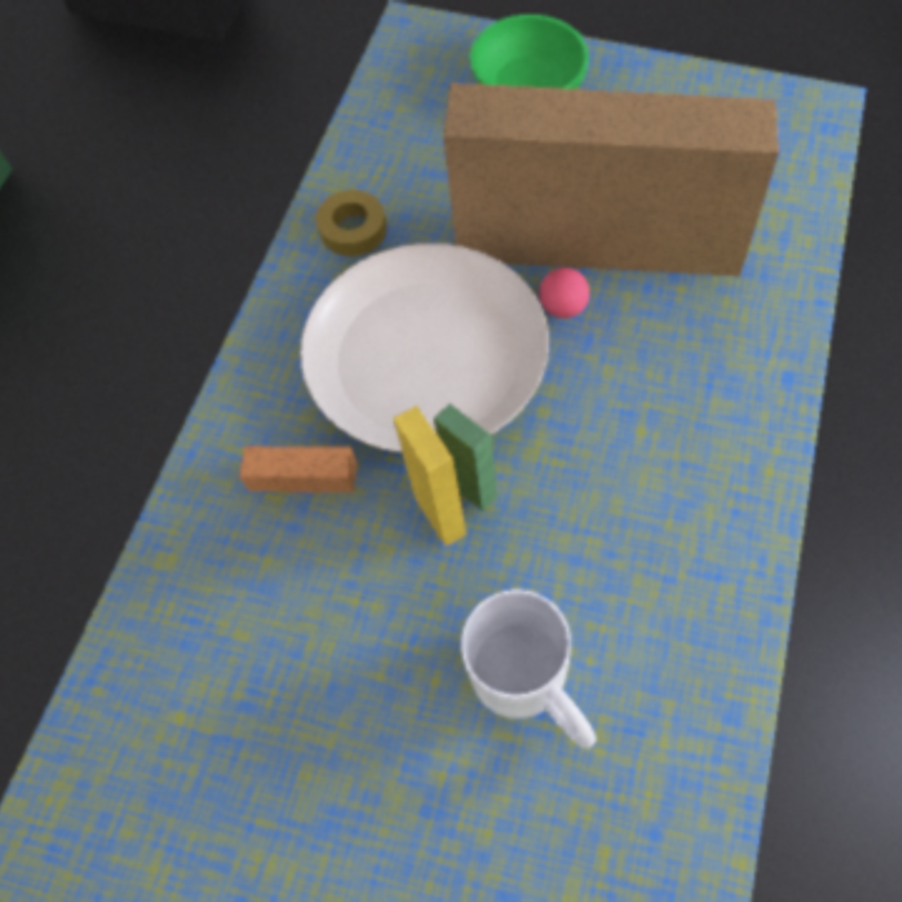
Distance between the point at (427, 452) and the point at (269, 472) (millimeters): 177
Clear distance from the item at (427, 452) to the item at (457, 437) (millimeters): 9
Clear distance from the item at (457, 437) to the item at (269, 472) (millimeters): 73
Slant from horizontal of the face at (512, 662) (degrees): 0
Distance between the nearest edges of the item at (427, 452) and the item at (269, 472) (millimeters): 50
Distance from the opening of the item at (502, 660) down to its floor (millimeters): 77
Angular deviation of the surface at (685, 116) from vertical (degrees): 90
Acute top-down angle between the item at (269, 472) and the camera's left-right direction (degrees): 3
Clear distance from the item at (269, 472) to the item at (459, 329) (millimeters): 10
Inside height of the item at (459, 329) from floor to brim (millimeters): 22
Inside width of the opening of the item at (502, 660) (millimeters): 68
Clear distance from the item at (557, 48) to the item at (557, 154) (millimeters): 110
